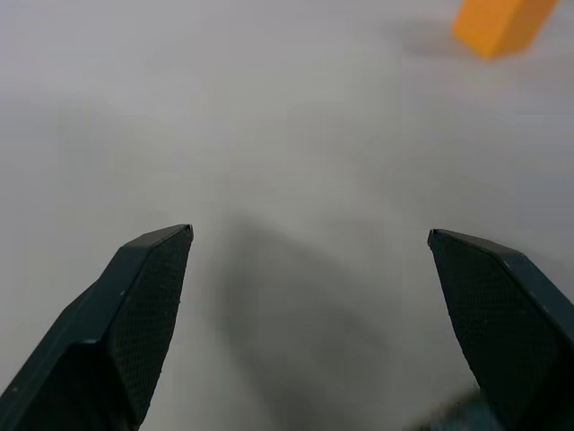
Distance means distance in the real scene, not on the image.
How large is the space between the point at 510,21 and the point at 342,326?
17.1 cm

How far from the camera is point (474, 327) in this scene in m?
0.077

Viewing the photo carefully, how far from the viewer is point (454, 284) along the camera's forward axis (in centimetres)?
8.9

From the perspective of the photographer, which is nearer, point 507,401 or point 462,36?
point 507,401

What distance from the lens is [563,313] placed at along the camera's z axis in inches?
2.37

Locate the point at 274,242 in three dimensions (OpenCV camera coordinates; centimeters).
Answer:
(-0.4, 0.9, 11.6)

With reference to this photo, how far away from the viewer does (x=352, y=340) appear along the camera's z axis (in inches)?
3.70

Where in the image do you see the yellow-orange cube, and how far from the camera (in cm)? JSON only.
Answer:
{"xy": [497, 24], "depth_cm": 17.3}

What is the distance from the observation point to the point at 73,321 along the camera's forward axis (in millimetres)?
58

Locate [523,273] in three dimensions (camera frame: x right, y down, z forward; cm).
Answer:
(4.6, 1.1, 6.8)

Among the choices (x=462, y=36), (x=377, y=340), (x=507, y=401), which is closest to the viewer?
(x=507, y=401)

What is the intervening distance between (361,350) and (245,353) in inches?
1.21

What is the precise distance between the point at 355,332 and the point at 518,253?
0.145 ft

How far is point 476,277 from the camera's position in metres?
0.079

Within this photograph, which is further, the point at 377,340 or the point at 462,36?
the point at 462,36

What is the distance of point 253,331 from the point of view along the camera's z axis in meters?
0.098

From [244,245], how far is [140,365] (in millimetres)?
54

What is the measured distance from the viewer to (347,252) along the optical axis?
0.113m
